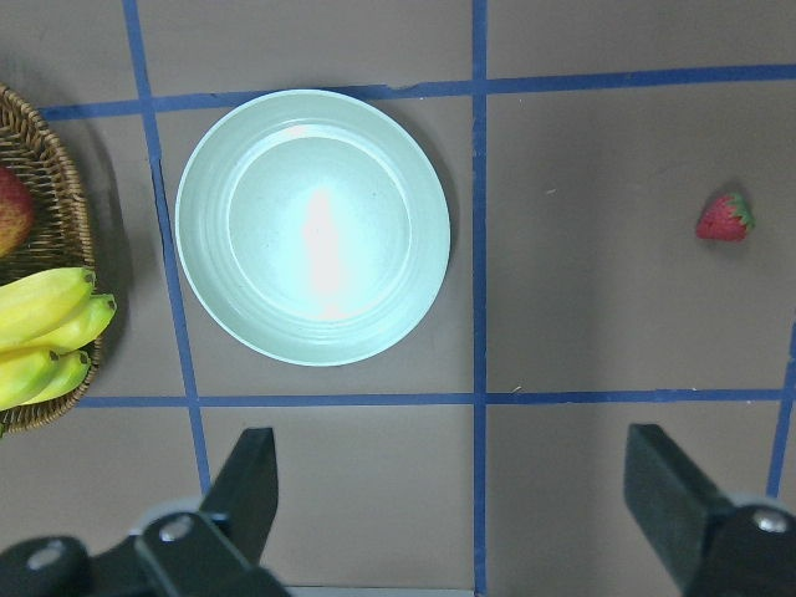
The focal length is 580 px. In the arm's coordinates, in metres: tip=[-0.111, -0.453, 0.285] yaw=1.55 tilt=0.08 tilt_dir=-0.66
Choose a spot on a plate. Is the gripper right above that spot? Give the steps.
Plate: pixel (314, 226)
Where the gripper would land: (450, 252)
Error right in the picture: about -0.100 m
Error up in the picture: about 0.016 m
Picture right, in the arm's axes = (cos(yaw), sin(yaw)) = (cos(1.55), sin(1.55)) = (0.021, 1.000)
Picture up, in the arm's axes = (-sin(yaw), cos(yaw)) = (-1.000, 0.021)
Move = error right * picture right + error up * picture up = -0.100 * (0.021, 1.000) + 0.016 * (-1.000, 0.021) = (-0.018, -0.100) m
Goal = tip + move = (-0.111, -0.453) + (-0.018, -0.100) = (-0.129, -0.553) m
Distance to move = sqrt((-0.018)^2 + (-0.100)^2) = 0.102 m
Lined up (within 0.02 m)? 0.102 >= 0.02, so no
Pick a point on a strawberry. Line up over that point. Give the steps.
Strawberry: pixel (728, 220)
Where the gripper would land: (450, 252)
Error right in the picture: about 0.187 m
Error up in the picture: about 0.021 m
Picture right, in the arm's axes = (cos(yaw), sin(yaw)) = (cos(1.55), sin(1.55)) = (0.021, 1.000)
Picture up, in the arm's axes = (-sin(yaw), cos(yaw)) = (-1.000, 0.021)
Move = error right * picture right + error up * picture up = 0.187 * (0.021, 1.000) + 0.021 * (-1.000, 0.021) = (-0.017, 0.187) m
Goal = tip + move = (-0.111, -0.453) + (-0.017, 0.187) = (-0.128, -0.266) m
Distance to move = sqrt((-0.017)^2 + 0.187^2) = 0.188 m
Lined up to begin with (within 0.02 m)? 0.188 >= 0.02, so no
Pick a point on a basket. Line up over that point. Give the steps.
Basket: pixel (34, 154)
Where the gripper would land: (450, 252)
Error right in the picture: about -0.304 m
Error up in the picture: about 0.072 m
Picture right, in the arm's axes = (cos(yaw), sin(yaw)) = (cos(1.55), sin(1.55)) = (0.021, 1.000)
Picture up, in the arm's axes = (-sin(yaw), cos(yaw)) = (-1.000, 0.021)
Move = error right * picture right + error up * picture up = -0.304 * (0.021, 1.000) + 0.072 * (-1.000, 0.021) = (-0.078, -0.302) m
Goal = tip + move = (-0.111, -0.453) + (-0.078, -0.302) = (-0.189, -0.755) m
Distance to move = sqrt((-0.078)^2 + (-0.302)^2) = 0.312 m
Lined up to begin with (within 0.02 m)? 0.312 >= 0.02, so no
